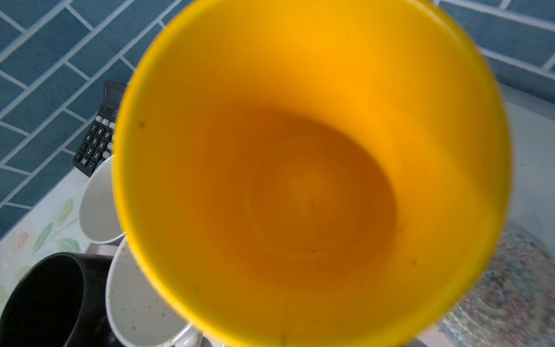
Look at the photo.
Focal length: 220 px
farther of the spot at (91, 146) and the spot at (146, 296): the spot at (91, 146)
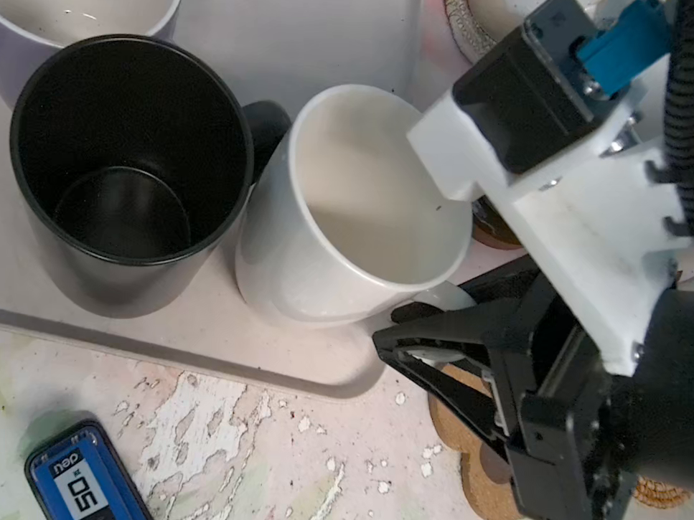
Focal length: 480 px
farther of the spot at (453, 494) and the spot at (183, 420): the spot at (453, 494)
